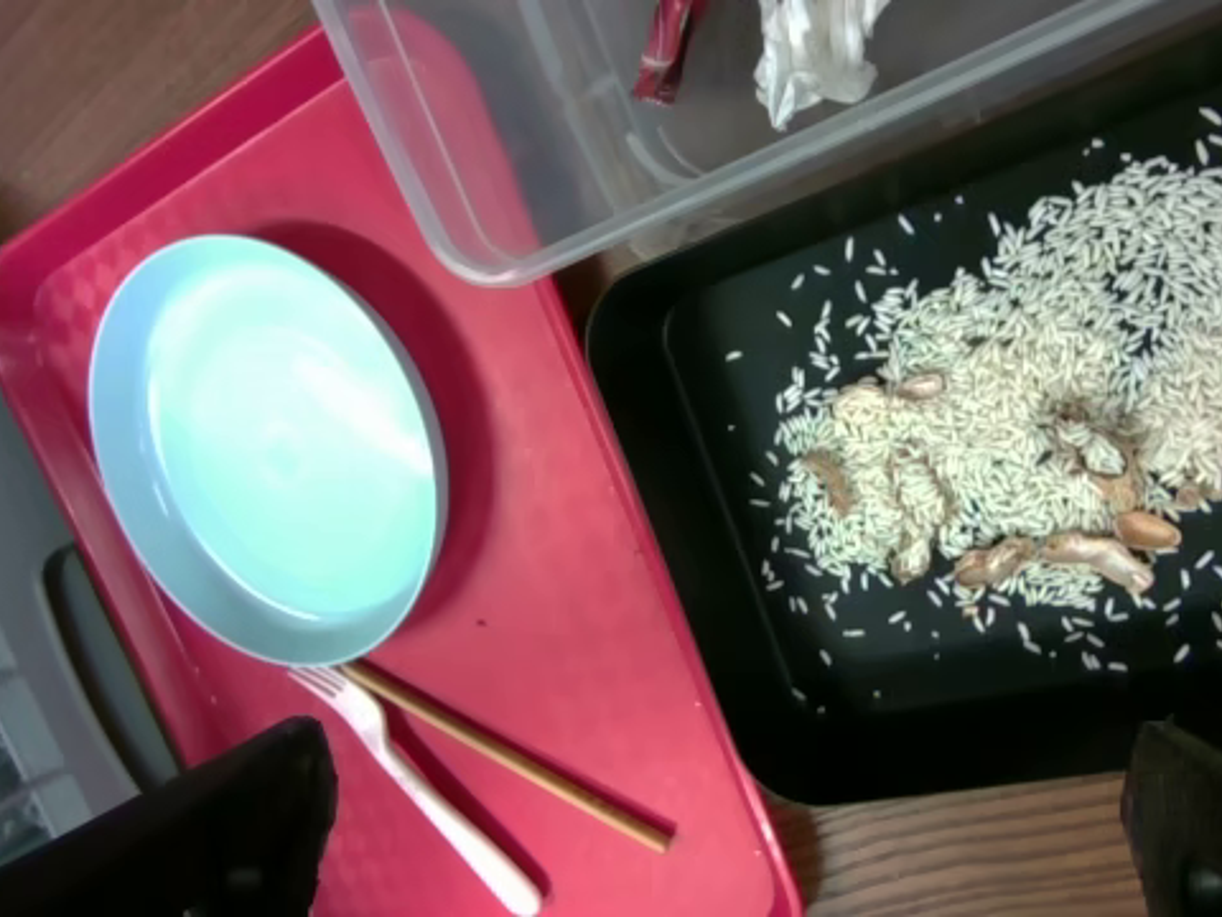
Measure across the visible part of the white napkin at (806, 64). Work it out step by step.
Real span ≈ 3.2 cm
Opposite edges: (759, 64), (869, 64)
Span in the image = 869 - 759 = 110 px
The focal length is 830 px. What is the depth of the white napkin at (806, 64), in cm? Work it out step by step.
Distance from the camera = focal length · real span / span in the image = 830 · 3.2 / 110 = 24.1 cm
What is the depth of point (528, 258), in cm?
19.3
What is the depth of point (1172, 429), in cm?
24.6
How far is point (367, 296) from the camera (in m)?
0.327
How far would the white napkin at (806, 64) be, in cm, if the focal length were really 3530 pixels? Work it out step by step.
Distance from the camera = focal length · real span / span in the image = 3530 · 3.2 / 110 = 102.7 cm
